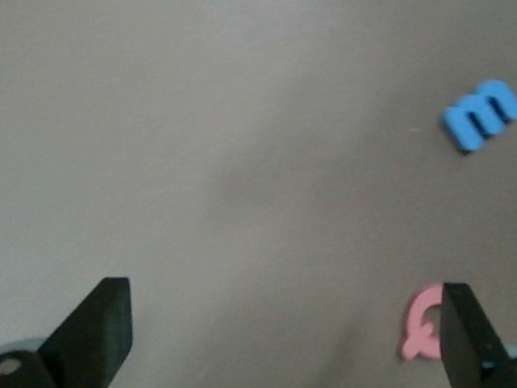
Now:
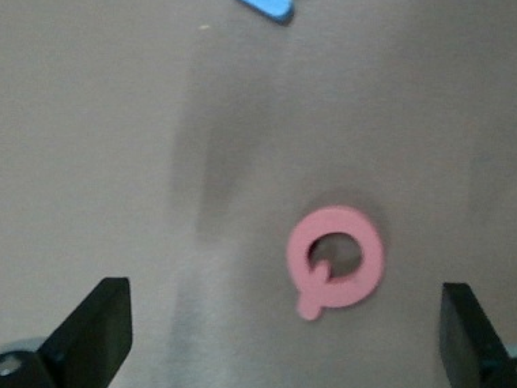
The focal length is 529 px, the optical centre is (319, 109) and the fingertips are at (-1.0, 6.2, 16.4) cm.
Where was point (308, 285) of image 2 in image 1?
[418, 334]
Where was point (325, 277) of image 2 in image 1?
[429, 332]
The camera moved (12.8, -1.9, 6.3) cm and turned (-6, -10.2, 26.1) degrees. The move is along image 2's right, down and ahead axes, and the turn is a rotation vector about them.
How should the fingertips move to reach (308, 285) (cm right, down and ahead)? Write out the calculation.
In image 1: (418, 334)
Lens distortion: small
With the camera's turn undone = (418, 334) rotated by (6, 10.2, -26.1) degrees = (593, 196)
Parallax in x = 593 − 308 = 285 px
Pixels from centre = 593 − 319 = 274 px
Depth = (focal length × move right − pixels from centre × move ahead) / parallax = (529 × 12.8 − 274 × 6.3) / 285 = (6771.2 − 1726.2) / 285 = 5045 / 285 = 17.7 cm
Right of the camera = (x − centre x) × depth / focal length = (308 − 319) × 17.7 / 529 = -0.4 cm
Down from the camera = (y − centre y) × depth / focal length = (285 − 109) × 17.7 / 529 = 5.9 cm
From the fingertips = (right, down, depth) − fingertips = (-0.4, 5.9, 17.7) − (-1.0, 6.2, 16.4) = (0.6, -0.3, 1.3) cm
Between the fingers? maybe
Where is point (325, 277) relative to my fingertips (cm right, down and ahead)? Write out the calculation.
In image 1: (429, 332)
Lens distortion: small
With the camera's turn undone = (429, 332) rotated by (6, 10.2, -26.1) degrees = (604, 190)
Parallax in x = 604 − 325 = 279 px
Pixels from centre = 604 − 319 = 285 px
Depth = (focal length × move right − pixels from centre × move ahead) / parallax = (529 × 12.8 − 285 × 6.3) / 279 = (6771.2 − 1795.5) / 279 = 4975.7 / 279 = 17.8 cm
Right of the camera = (x − centre x) × depth / focal length = (325 − 319) × 17.8 / 529 = 0.2 cm
Down from the camera = (y − centre y) × depth / focal length = (277 − 109) × 17.8 / 529 = 5.7 cm
From the fingertips = (right, down, depth) − fingertips = (0.2, 5.7, 17.8) − (-1.0, 6.2, 16.4) = (1.2, -0.5, 1.4) cm
Between the fingers? maybe
